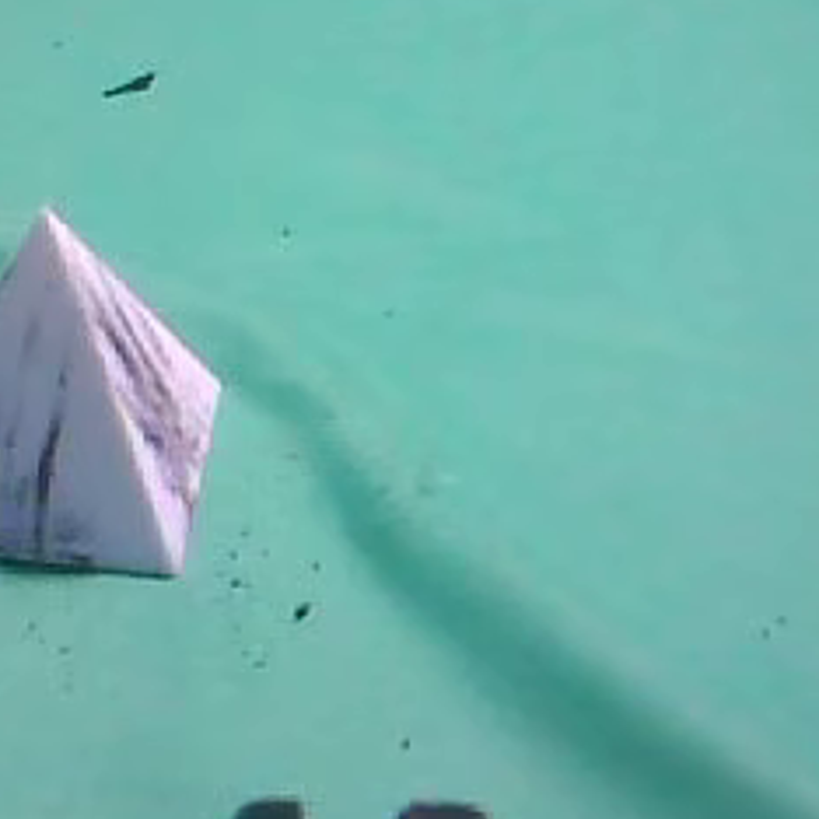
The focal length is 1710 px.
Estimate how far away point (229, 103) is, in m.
0.462
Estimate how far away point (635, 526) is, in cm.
33.5
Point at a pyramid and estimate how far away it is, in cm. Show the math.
Location: (61, 432)
Endpoints: (23, 557), (92, 253)
Span in pixels = √((92 − 23)² + (557 − 253)²) = 312 px
Actual span ≈ 5.8 cm
Distance from the camera = focal length × actual span / span in pixels = 1710 × 5.8 / 312 = 31.8 cm
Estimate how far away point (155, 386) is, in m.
0.334
